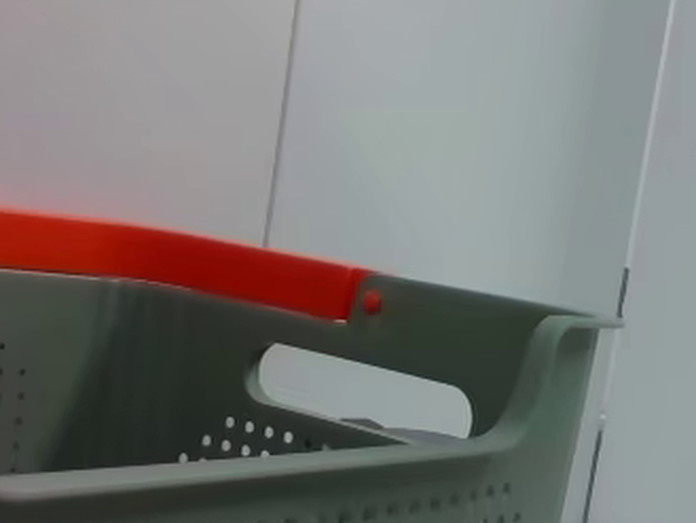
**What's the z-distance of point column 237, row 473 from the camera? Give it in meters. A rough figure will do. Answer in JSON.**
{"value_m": 0.27}

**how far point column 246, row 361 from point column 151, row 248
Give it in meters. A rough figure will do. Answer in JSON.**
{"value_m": 0.07}

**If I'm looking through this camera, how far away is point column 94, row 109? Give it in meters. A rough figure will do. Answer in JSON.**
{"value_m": 0.56}

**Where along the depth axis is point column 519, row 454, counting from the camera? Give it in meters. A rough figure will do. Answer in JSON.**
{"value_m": 0.38}

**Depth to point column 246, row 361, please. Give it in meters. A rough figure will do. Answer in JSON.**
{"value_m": 0.55}

